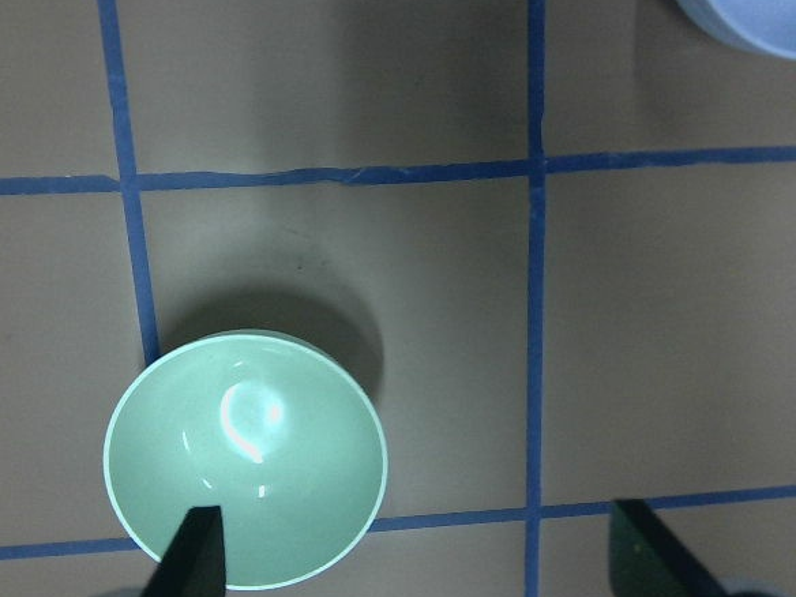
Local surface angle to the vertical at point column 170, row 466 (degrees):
25
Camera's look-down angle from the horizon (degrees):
74
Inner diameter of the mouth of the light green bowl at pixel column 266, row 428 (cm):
14
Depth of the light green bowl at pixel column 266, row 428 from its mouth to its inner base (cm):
6
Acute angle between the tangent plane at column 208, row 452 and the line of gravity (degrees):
70
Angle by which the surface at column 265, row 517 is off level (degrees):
54
